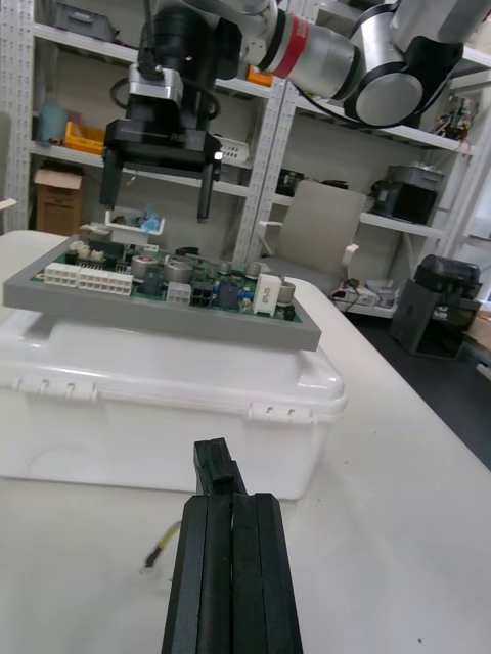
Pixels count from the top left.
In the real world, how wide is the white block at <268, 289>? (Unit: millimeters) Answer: 15 millimeters.
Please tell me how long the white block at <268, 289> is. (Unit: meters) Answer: 0.025 meters.
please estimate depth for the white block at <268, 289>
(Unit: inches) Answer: 10.4 inches.
